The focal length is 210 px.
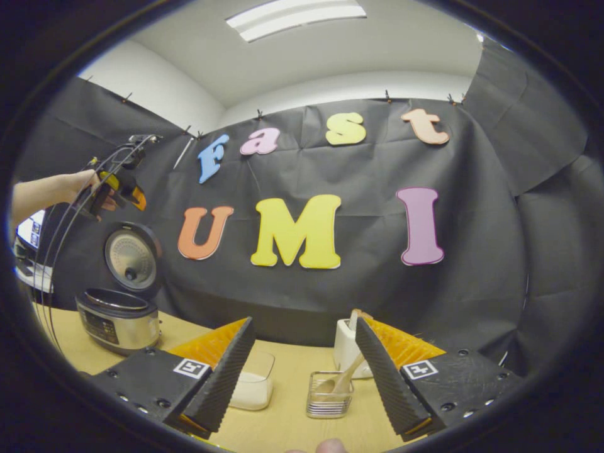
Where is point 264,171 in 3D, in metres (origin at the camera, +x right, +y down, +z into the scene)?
(-0.178, -0.303, 0.955)

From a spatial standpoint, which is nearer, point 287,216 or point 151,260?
point 151,260

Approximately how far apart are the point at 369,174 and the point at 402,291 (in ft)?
1.667

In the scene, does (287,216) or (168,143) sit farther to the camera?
(168,143)

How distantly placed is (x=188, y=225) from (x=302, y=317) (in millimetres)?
757

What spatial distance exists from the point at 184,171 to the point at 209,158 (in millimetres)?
200

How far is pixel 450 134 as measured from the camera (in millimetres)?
691

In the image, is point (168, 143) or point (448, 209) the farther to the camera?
point (168, 143)

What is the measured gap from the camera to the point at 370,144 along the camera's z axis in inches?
33.04

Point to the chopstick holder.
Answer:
(329, 396)

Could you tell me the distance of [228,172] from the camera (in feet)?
3.433

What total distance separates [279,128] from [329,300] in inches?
41.82

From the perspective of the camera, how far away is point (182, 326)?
0.661 metres

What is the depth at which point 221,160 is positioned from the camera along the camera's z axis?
1.125 meters

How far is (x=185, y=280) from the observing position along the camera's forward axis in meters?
0.806

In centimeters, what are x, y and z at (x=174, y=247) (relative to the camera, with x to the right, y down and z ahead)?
(-65.1, 10.6, 90.9)

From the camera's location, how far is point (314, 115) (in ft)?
3.470

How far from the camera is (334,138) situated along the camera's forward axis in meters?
0.923

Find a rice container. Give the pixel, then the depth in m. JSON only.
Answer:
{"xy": [254, 384], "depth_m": 0.276}
